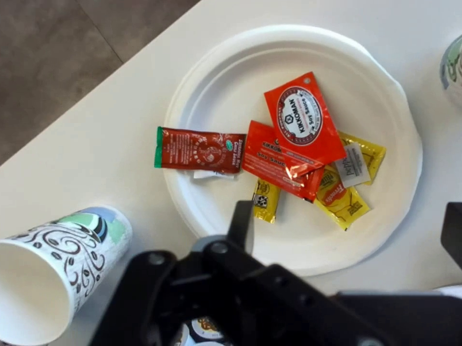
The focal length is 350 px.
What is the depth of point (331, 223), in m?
0.335
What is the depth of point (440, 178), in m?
0.315
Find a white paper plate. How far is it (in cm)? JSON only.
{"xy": [272, 53], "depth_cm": 28.9}
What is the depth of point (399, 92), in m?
0.280
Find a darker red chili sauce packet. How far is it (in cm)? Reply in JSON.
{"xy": [191, 149], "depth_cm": 31.2}
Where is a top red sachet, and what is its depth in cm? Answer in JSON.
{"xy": [307, 133], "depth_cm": 28.3}
